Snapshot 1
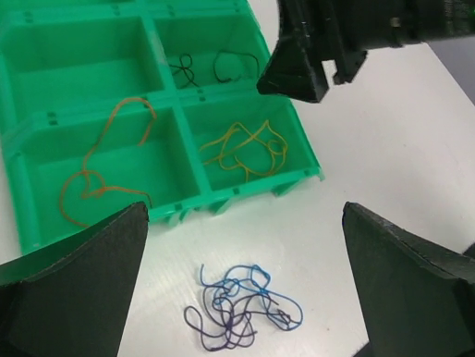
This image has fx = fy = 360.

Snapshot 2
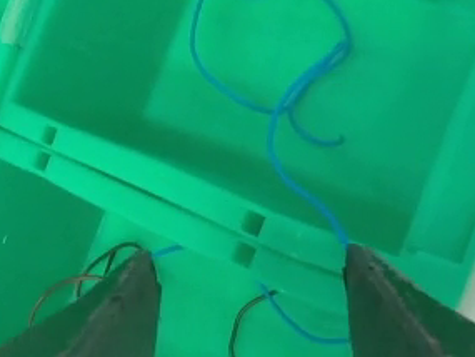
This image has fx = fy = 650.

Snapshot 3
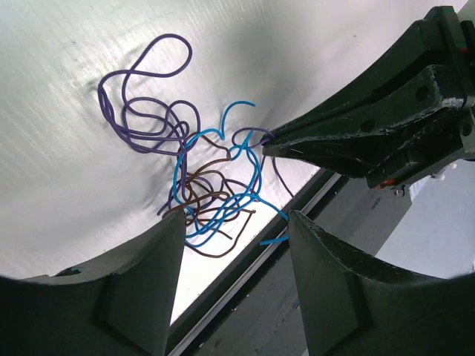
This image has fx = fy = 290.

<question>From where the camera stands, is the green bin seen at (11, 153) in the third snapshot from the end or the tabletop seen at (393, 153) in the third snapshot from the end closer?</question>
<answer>the green bin</answer>
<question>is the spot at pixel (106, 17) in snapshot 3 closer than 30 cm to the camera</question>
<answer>Yes.</answer>
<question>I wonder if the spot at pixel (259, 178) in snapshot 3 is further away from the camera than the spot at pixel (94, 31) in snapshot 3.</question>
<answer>Yes.</answer>
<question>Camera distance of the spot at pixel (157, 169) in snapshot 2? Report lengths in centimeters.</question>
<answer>21.2 cm from the camera.</answer>
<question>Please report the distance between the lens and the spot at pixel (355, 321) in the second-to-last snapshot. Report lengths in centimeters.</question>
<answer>Around 13.3 cm.</answer>
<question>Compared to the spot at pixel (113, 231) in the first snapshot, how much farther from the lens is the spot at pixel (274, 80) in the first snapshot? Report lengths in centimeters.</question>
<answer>About 22.8 cm further away.</answer>
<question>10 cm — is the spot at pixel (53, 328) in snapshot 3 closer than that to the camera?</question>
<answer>Yes.</answer>
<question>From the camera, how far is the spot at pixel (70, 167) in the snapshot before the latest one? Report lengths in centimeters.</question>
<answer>It's 22.8 cm away.</answer>
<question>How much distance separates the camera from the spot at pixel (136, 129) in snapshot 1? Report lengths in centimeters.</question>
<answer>It's about 39.8 cm away.</answer>
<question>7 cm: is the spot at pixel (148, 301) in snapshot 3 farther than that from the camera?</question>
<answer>Yes.</answer>
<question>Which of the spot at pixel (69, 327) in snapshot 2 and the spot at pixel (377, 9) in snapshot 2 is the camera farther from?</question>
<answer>The spot at pixel (377, 9) in snapshot 2 is deeper.</answer>
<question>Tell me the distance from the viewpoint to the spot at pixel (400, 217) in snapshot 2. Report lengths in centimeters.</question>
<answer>24.9 cm or so.</answer>
